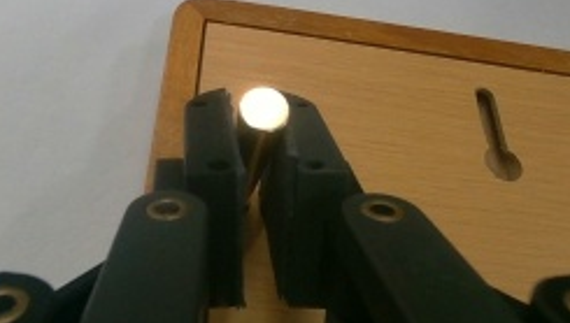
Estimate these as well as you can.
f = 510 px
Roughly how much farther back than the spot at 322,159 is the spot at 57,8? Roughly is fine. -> 7 cm
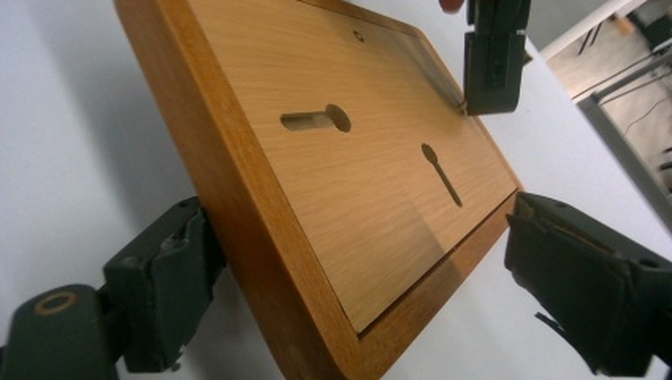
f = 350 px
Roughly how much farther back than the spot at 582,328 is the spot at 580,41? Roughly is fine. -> 344 cm
